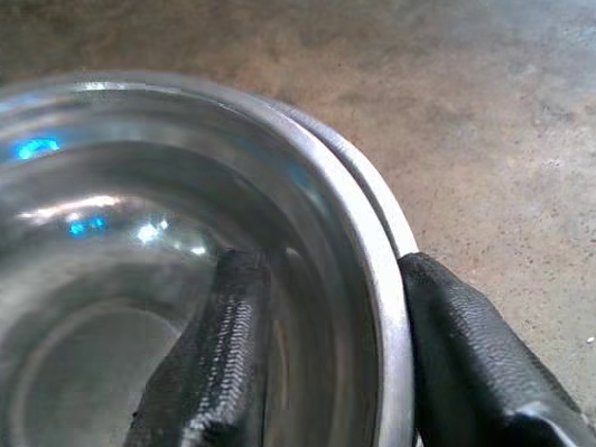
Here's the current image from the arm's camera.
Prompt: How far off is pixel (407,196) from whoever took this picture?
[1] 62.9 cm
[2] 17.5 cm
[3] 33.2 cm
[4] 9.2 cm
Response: 2

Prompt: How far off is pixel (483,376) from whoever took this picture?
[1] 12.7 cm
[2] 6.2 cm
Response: 2

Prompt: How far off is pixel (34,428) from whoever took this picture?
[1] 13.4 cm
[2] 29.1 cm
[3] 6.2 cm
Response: 1

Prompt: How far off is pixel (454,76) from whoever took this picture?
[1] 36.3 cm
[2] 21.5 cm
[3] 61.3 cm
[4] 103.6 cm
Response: 2

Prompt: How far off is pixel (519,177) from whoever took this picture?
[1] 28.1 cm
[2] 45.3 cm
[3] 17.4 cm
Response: 3

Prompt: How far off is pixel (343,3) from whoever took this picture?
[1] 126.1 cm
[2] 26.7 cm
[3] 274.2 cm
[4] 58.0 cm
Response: 2

